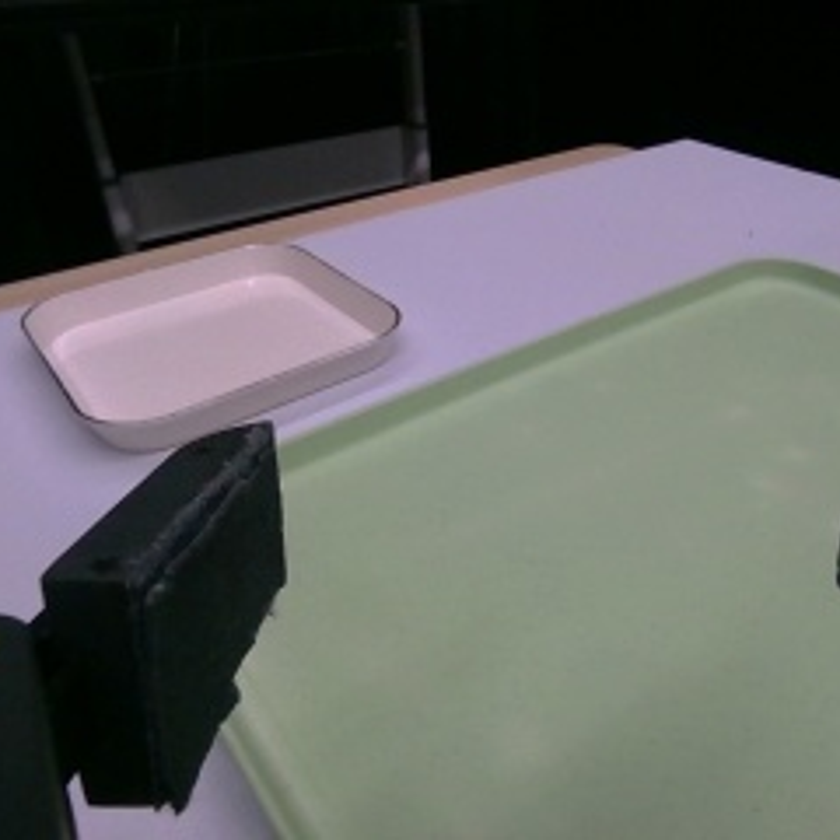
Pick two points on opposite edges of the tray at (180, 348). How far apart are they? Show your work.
Real span ≈ 15.6 cm
Opposite edges: (60, 385), (378, 300)
Span in pixels = √((378 - 60)² + (385 - 300)²) = 329 px
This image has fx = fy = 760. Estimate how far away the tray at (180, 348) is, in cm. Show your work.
Distance = focal length × real span / span in pixels = 760 × 15.6 / 329 = 36.0 cm
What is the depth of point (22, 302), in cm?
47.9
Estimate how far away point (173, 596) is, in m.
0.07
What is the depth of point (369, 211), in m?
0.62
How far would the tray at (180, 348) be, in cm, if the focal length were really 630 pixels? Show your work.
Distance = focal length × real span / span in pixels = 630 × 15.6 / 329 = 29.9 cm
